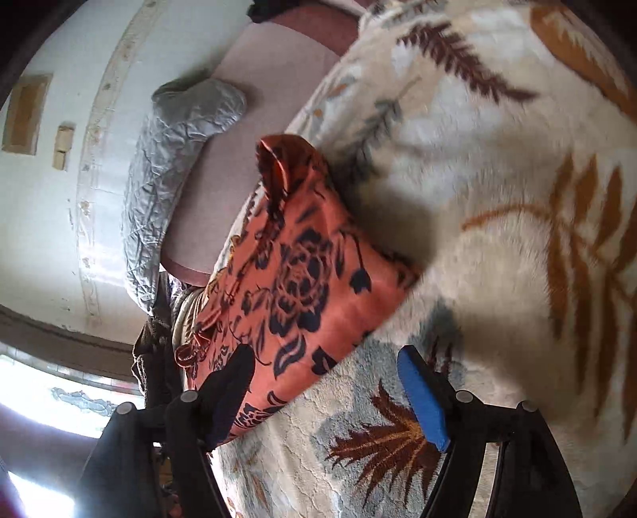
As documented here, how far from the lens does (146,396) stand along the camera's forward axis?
56.9cm

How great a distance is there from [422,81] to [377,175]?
0.351 ft

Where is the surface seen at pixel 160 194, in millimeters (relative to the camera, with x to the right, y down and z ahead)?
(-321, -170, 384)

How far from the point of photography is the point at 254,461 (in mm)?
229

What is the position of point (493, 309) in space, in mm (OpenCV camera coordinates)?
(72, 12, 86)

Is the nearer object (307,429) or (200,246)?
(307,429)

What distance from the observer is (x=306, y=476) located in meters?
0.156

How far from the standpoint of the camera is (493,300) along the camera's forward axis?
8.6 centimetres

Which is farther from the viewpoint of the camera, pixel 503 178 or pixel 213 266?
pixel 213 266

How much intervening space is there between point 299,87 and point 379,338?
17.33 inches

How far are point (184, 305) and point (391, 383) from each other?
0.690 metres

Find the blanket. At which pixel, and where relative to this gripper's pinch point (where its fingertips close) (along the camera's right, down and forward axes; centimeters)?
(497, 259), offset (7.2, -4.5, -4.5)

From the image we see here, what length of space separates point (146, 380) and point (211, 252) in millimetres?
481

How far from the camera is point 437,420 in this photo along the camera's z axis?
2.56 inches

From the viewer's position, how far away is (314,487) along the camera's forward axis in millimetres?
144

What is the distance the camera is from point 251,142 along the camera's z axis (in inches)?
15.92

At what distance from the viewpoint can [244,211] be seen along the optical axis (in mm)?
442

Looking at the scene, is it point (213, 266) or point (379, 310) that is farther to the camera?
point (213, 266)
